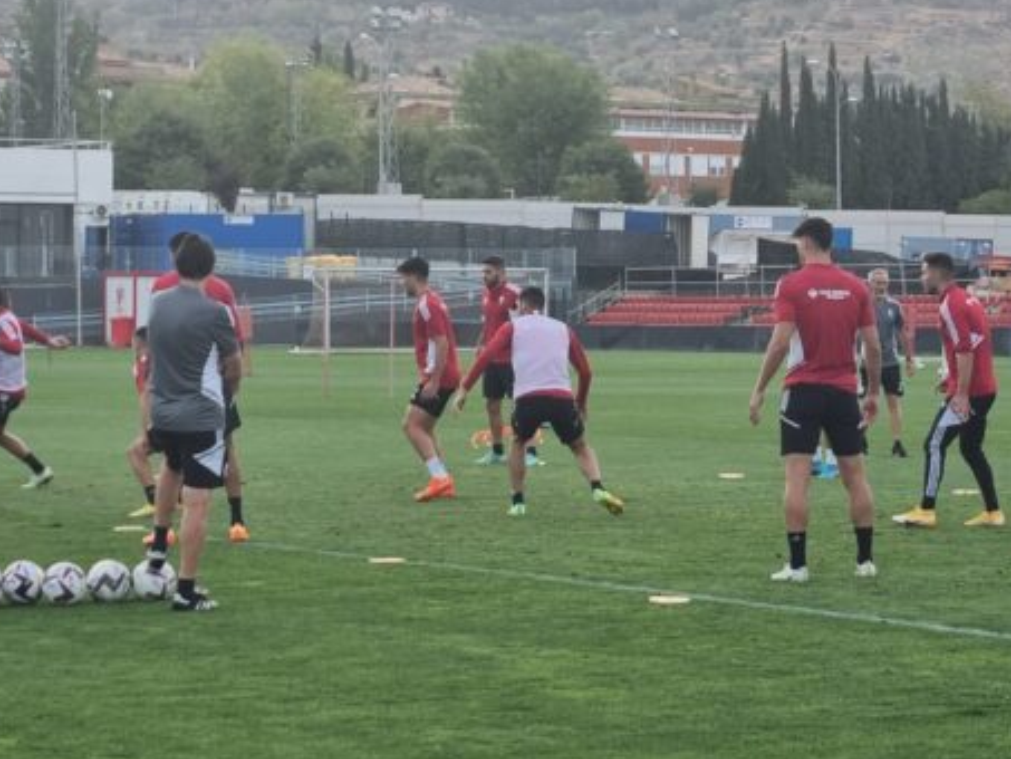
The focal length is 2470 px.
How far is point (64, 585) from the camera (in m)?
14.281
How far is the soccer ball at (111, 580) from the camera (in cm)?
1443.8
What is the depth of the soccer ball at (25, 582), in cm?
1422.7
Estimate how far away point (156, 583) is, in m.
14.539
